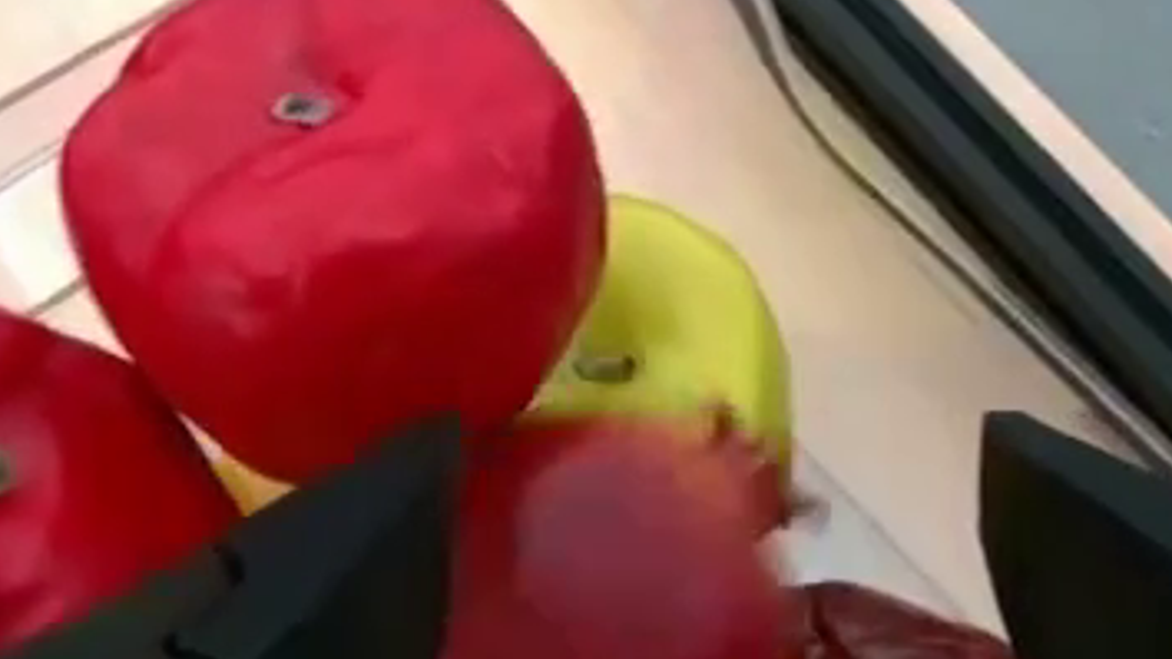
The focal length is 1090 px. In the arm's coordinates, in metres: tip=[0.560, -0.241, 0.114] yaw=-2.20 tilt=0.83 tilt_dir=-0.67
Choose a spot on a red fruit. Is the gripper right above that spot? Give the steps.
Red fruit: at (617, 607)
Going straight down, the gripper lands at: (694, 521)
Offset right in the picture ≈ -0.010 m
Offset up in the picture ≈ -0.011 m
Picture right, in the arm's axes = (cos(yaw), sin(yaw)) = (cos(-2.20), sin(-2.20)) = (-0.589, -0.808)
Picture up, in the arm's axes = (-sin(yaw), cos(yaw)) = (0.808, -0.589)
Move = offset right × picture right + offset up × picture up = -0.010 × (-0.589, -0.808) + (-0.011) × (0.808, -0.589) = (-0.003, 0.015) m
Target = tip + move = (0.560, -0.241) + (-0.003, 0.015) = (0.557, -0.226) m
Distance to move = √((-0.003)² + 0.015²) = 0.015 m
Lined up (within 0.02 m)? 0.015 < 0.02, so yes
